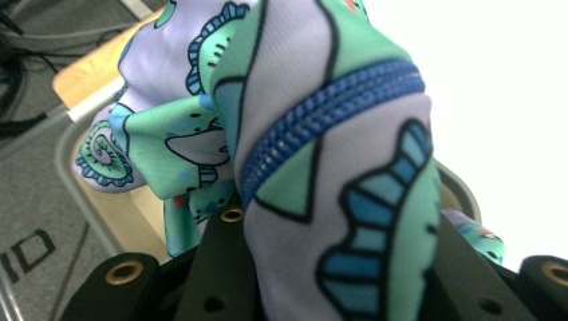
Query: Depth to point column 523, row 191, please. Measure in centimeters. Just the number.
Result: 27
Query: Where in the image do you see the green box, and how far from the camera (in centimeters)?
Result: No green box visible
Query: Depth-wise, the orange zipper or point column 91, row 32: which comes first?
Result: Not found
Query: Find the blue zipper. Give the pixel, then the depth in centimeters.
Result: column 322, row 110, 6 centimeters
